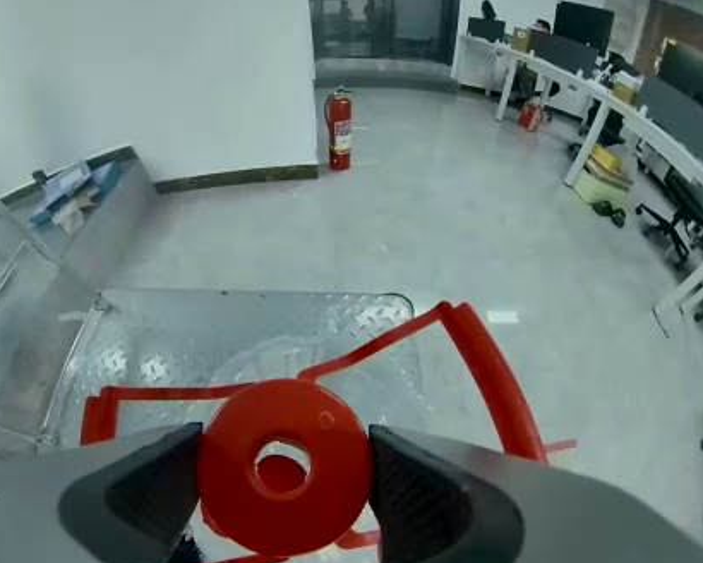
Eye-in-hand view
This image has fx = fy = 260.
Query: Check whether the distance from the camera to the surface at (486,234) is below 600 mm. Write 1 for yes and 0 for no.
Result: 0
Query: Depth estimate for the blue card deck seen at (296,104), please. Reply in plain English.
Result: I can't answer that: there isn't a blue card deck in the photo.
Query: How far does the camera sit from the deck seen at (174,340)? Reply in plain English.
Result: I'd say 599 mm.
